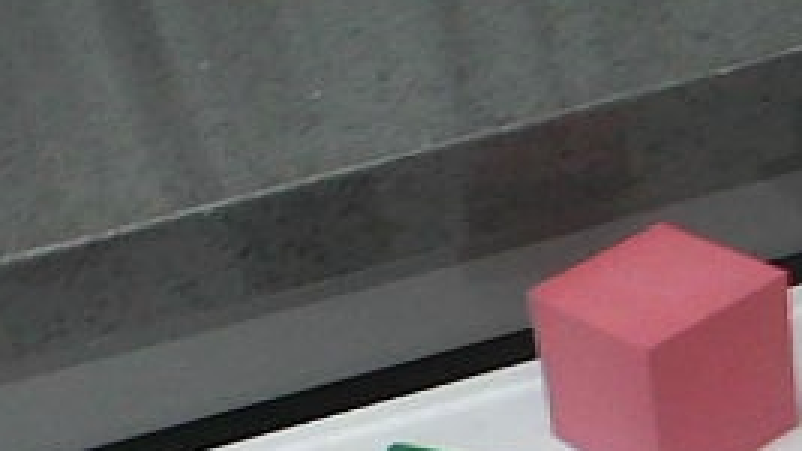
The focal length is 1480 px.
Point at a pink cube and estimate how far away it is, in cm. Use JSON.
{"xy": [665, 338], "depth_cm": 44.7}
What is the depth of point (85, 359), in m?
0.531
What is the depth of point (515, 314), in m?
0.562
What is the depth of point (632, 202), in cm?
53.5
